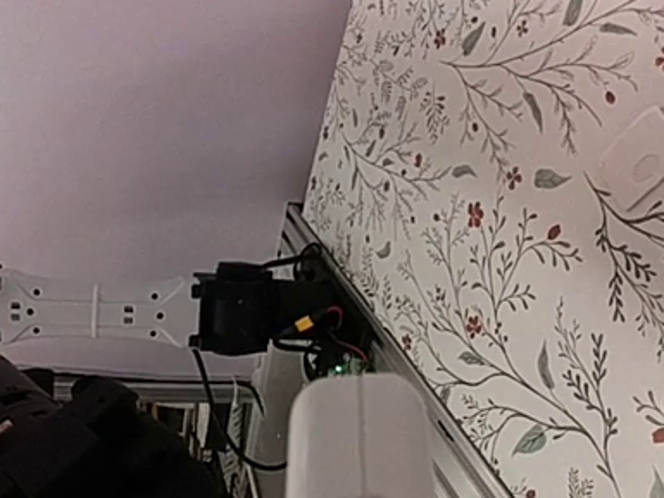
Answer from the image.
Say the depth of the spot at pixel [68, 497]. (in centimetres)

13.9 cm.

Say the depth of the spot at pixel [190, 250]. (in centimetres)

78.1 cm.

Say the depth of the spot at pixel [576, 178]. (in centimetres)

31.0 cm.

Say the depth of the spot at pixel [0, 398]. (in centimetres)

19.1 cm.

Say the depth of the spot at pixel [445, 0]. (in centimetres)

45.7 cm.

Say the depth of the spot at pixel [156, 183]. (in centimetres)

72.9 cm.

